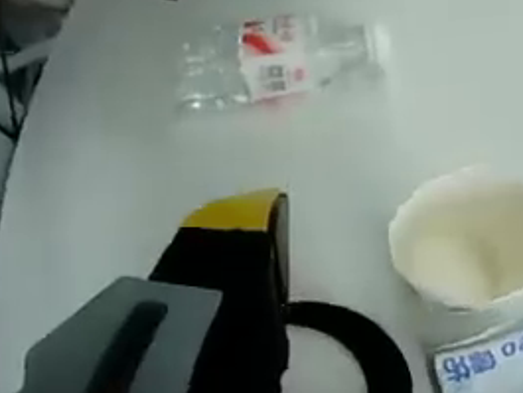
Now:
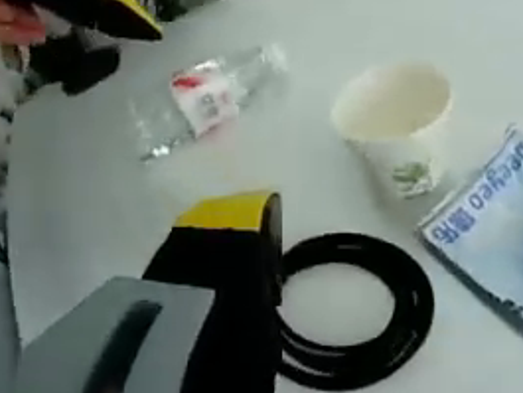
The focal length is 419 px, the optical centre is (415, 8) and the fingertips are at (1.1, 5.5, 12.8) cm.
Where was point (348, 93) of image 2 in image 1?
[428, 188]
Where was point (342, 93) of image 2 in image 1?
[423, 183]
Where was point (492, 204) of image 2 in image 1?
out of view
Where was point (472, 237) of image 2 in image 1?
[483, 379]
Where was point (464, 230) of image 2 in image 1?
[478, 371]
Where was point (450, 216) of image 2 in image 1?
[473, 353]
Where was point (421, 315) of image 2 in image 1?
out of view
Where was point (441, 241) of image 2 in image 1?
[446, 375]
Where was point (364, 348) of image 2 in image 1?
out of view
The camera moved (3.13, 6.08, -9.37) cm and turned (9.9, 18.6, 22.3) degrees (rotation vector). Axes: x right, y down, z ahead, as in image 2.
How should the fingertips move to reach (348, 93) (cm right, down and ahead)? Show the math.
Match in image 1: (428, 188)
Lens distortion: large, but it has little effect on this depth
With the camera's turn undone = (428, 188) rotated by (-9.9, -18.6, -22.3) degrees = (379, 291)
Disparity in y = 291 - 93 = 198 px
Pixels from centre = 291 - 8 = 283 px
Depth = (focal length * move down - pixels from centre * move ahead) / disparity = (419 * 6.08 - 283 * (-9.37)) / 198 = (2547.52 - (-2651.71)) / 198 = 5199.23 / 198 = 26.3 cm
Right of the camera: about -4.3 cm
Down from the camera: about 5.5 cm
From the fingertips = (right, down, depth) - fingertips = (-4.3, 5.5, 26.3) - (1.1, 5.5, 12.8) = (-5.4, 0.0, 13.5) cm
Would closing now pinch that exact spot? no
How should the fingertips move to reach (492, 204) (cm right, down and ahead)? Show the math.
Match in image 1: out of view, so can't triangulate
Estimated depth: about 24.3 cm
Right of the camera: about 4.9 cm
Down from the camera: about 12.5 cm
From the fingertips = (right, down, depth) - fingertips = (4.9, 12.5, 24.3) - (1.1, 5.5, 12.8) = (3.8, 7.0, 11.5) cm
Would closing now pinch that exact spot? no
